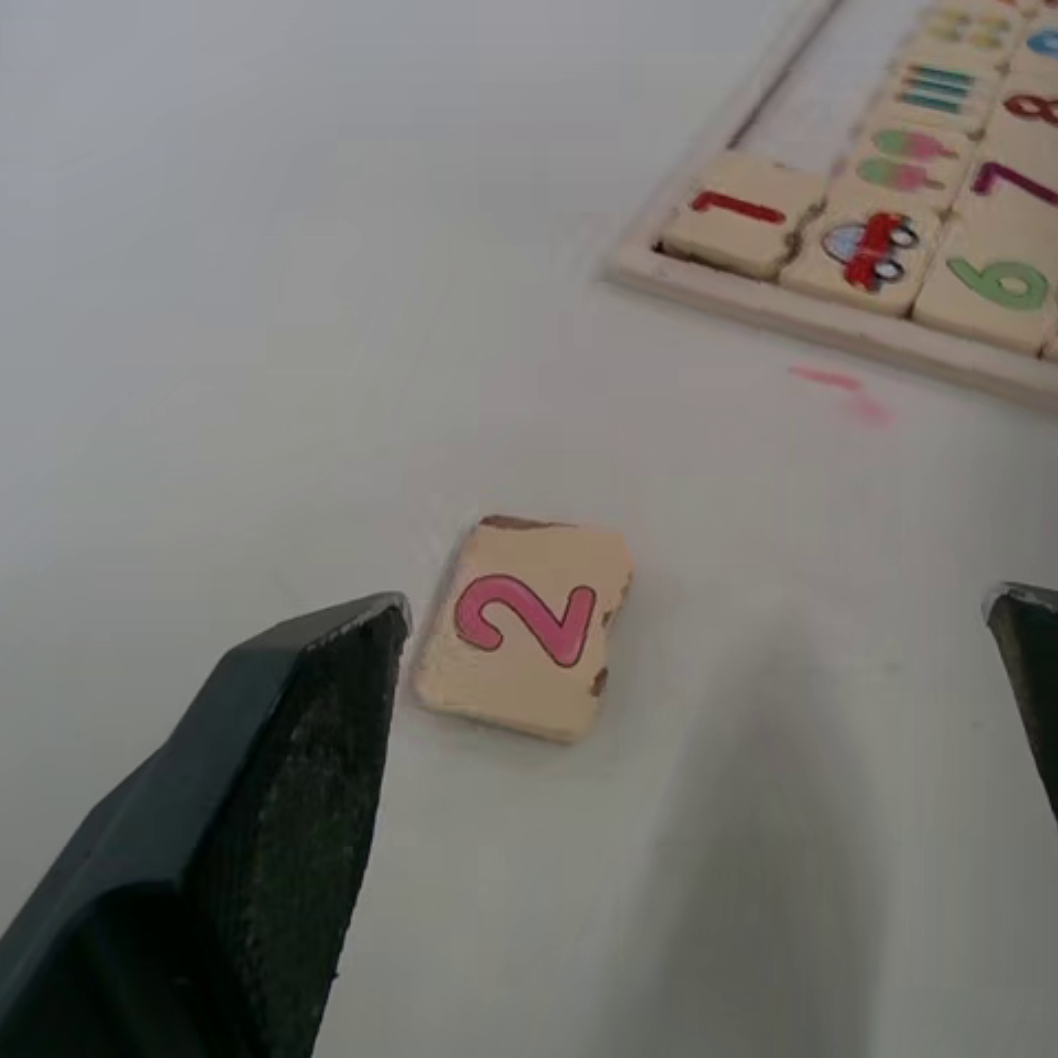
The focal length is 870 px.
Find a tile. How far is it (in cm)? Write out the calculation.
Pixel: (514, 651)
Edge pixels: (443, 600), (604, 640)
Span in pixels = √((604 - 443)² + (640 - 600)²) = 166 px
Actual span ≈ 2.6 cm
Depth = focal length · actual span / span in pixels = 870 · 2.6 / 166 = 13.6 cm
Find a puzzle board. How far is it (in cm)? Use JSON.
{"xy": [999, 197], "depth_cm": 20.0}
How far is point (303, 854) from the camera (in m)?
0.071
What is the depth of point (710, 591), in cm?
14.1
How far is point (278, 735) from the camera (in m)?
0.067
